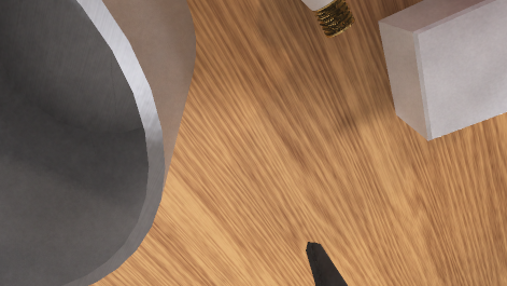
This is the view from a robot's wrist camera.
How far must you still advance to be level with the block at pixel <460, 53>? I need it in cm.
2.6 cm
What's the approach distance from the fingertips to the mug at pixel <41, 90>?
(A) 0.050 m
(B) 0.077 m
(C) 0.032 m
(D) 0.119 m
A
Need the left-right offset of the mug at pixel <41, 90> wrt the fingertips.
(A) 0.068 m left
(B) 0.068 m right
A
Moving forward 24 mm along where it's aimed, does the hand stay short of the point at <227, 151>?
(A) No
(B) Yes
B
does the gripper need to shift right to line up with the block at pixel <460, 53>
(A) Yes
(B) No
A
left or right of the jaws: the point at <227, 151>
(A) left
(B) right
B
